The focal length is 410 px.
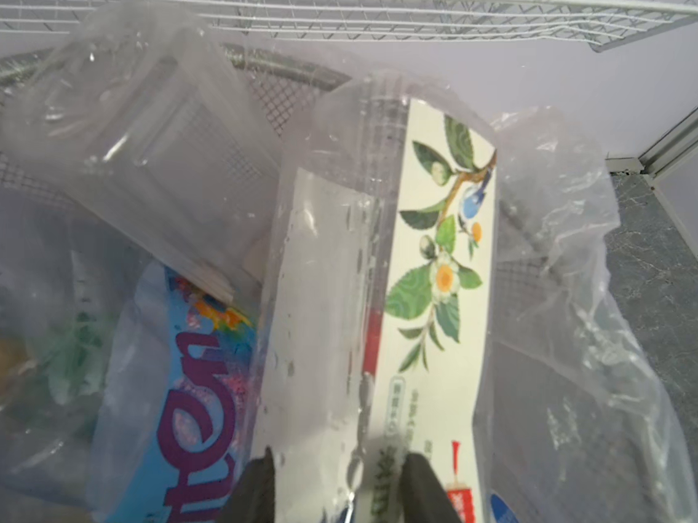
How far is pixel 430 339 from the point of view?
10.2 cm

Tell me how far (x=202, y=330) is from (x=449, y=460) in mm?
92

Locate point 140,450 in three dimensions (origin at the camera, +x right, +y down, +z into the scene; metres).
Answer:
(-0.065, 0.054, 0.127)

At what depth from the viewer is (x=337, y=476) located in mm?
89

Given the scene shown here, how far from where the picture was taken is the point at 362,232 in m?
0.101

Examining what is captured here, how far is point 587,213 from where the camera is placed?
0.461 feet

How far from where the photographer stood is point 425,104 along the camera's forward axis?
11.0cm

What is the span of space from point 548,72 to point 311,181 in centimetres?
45.9

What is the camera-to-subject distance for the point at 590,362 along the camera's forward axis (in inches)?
5.14

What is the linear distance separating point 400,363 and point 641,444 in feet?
0.249

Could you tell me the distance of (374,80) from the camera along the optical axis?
0.112 meters

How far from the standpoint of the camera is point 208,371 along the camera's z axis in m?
0.144

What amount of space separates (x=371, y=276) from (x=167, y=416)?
0.084 meters

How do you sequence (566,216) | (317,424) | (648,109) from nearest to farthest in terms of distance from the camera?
(317,424) → (566,216) → (648,109)

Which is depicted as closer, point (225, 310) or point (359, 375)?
point (359, 375)

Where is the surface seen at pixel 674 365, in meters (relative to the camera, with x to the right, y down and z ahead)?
(0.367, 0.110, 0.494)

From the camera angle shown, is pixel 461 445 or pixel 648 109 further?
pixel 648 109
